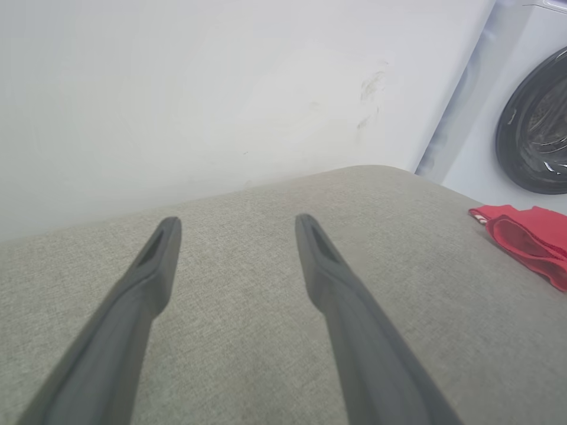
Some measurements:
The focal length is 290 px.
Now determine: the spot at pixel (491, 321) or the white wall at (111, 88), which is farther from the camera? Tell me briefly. The white wall at (111, 88) is the farther one.
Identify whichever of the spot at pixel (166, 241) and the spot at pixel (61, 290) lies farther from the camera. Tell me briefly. I'd go with the spot at pixel (61, 290).
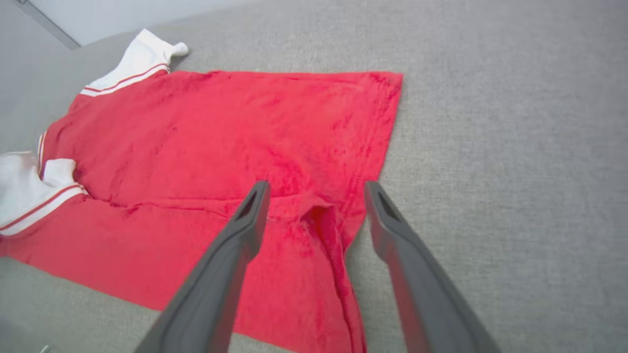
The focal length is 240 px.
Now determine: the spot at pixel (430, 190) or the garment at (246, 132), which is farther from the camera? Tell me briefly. The garment at (246, 132) is the farther one.
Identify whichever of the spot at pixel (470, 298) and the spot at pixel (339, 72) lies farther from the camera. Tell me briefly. I'd go with the spot at pixel (339, 72).
